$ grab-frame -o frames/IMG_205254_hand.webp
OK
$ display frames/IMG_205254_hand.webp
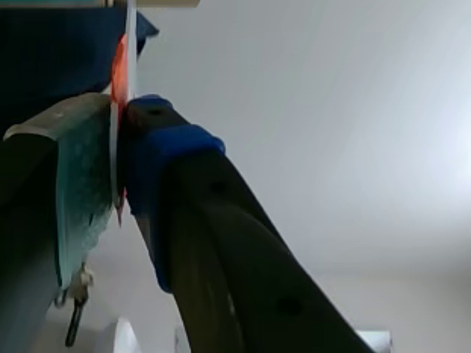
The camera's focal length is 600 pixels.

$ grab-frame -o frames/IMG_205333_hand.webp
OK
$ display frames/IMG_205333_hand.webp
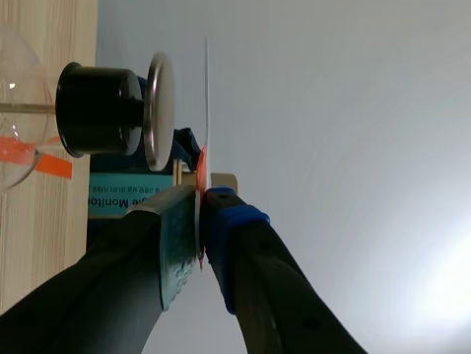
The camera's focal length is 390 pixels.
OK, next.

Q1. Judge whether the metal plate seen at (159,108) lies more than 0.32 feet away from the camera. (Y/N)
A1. Y.

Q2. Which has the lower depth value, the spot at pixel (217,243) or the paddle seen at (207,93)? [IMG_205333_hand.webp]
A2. The spot at pixel (217,243).

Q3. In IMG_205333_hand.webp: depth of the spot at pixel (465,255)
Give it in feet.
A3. Around 4.6 feet.

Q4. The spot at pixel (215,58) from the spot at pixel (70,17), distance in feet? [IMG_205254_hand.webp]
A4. Around 2.9 feet.

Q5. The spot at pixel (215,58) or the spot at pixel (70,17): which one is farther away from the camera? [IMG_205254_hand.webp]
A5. The spot at pixel (215,58).

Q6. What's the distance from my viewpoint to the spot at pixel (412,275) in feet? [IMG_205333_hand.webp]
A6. Around 4.9 feet.

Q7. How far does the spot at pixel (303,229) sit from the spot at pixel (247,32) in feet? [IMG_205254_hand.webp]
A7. Around 3.6 feet.

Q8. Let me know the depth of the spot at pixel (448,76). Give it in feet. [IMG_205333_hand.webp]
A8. Around 3.2 feet.

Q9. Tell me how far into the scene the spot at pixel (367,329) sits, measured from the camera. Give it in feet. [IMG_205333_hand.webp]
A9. Around 5.8 feet.

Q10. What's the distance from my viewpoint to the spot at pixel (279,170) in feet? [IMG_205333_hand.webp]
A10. Around 3.8 feet.

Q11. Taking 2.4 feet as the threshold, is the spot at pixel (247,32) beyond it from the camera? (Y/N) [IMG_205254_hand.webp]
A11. Y.

